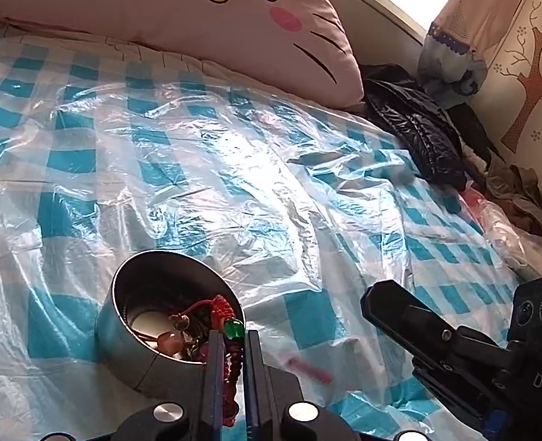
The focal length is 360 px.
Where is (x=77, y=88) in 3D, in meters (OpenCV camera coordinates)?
(-0.316, -0.231, 0.514)

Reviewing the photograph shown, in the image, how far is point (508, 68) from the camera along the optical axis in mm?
1413

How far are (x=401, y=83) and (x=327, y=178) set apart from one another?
2.542ft

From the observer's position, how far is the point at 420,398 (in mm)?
334

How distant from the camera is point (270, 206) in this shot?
456 mm

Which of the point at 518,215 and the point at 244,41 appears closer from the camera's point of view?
the point at 244,41

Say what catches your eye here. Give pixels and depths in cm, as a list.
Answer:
- tin [136, 368]: 19.8 cm

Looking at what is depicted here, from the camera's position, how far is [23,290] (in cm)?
20.2

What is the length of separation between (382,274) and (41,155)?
43.5 centimetres

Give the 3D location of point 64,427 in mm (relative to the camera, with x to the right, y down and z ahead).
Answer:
(-117, 119, 157)

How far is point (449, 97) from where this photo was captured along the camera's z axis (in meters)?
1.385

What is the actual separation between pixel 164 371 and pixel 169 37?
78.5 cm

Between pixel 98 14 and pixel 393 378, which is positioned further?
pixel 98 14

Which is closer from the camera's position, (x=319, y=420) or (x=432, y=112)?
(x=319, y=420)

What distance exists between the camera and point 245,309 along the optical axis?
0.311 metres

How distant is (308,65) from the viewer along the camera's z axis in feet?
2.946

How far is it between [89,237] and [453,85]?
155.5 centimetres

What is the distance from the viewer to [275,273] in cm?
35.6
